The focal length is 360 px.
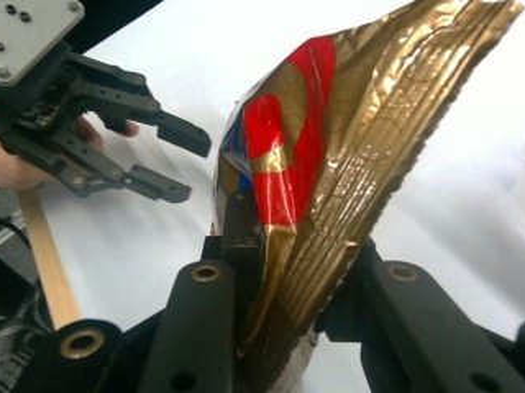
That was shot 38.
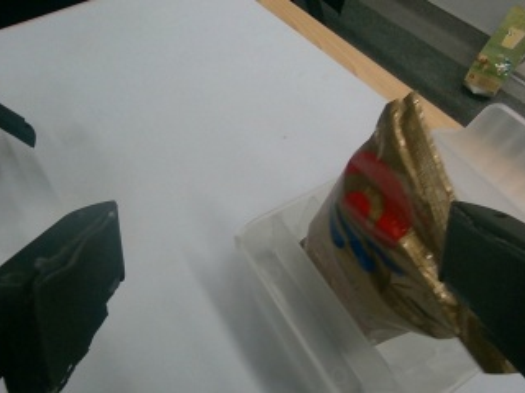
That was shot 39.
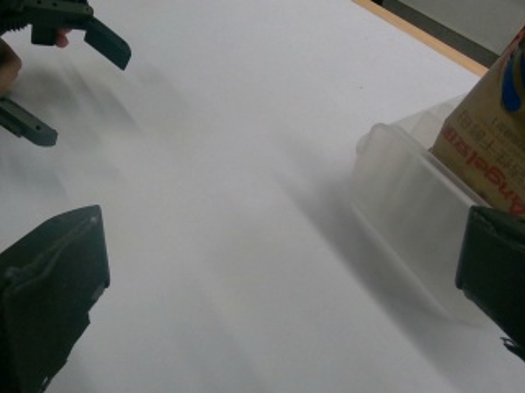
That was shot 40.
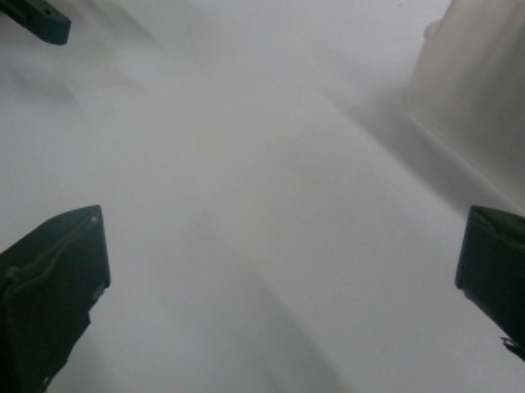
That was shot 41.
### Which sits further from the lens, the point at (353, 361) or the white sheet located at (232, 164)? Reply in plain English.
When the white sheet located at (232, 164) and the point at (353, 361) are compared by camera distance, the farther is the white sheet located at (232, 164).

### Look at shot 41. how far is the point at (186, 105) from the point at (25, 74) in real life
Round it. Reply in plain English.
The actual distance between the point at (25, 74) and the point at (186, 105) is close to 0.12m.

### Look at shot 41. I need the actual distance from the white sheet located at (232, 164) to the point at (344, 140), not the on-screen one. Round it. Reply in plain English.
Measured in 3D, the distance from the white sheet located at (232, 164) to the point at (344, 140) is 0.08m.

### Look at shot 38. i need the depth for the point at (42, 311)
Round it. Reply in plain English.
The picture puts the point at (42, 311) at a depth of 0.38m.

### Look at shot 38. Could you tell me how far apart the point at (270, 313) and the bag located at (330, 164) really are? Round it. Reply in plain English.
The estimated distance from the bag located at (330, 164) to the point at (270, 313) is 0.03m.

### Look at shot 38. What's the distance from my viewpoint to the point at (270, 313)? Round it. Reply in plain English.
The picture puts the point at (270, 313) at a depth of 0.08m.

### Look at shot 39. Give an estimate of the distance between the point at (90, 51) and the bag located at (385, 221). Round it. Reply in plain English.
The bag located at (385, 221) lies at a distance from the point at (90, 51) of about 0.43m.

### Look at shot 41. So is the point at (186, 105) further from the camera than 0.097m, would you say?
Yes.

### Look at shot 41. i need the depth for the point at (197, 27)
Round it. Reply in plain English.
The point at (197, 27) is at a depth of 0.29m.

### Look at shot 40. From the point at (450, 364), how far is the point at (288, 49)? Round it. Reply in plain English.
A straight line from the point at (450, 364) to the point at (288, 49) would be 0.34m long.

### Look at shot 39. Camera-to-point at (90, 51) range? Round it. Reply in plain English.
From where the picture was taken, the point at (90, 51) is about 0.43m away.

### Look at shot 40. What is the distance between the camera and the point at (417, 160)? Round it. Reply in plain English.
The z-distance from the camera to the point at (417, 160) is 0.19m.

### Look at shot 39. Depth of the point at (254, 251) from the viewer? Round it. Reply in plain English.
Judging by eye, the point at (254, 251) is 0.30m from the camera.

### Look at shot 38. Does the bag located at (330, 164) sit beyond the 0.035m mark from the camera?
Yes.

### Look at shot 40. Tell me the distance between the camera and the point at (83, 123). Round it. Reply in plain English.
From the lens, the point at (83, 123) is about 0.32m away.

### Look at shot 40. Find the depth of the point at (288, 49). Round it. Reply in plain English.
Judging by eye, the point at (288, 49) is 0.41m from the camera.

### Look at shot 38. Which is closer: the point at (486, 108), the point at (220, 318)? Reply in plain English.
Checking the point at (486, 108) against the point at (220, 318), the one with less depth is the point at (220, 318).

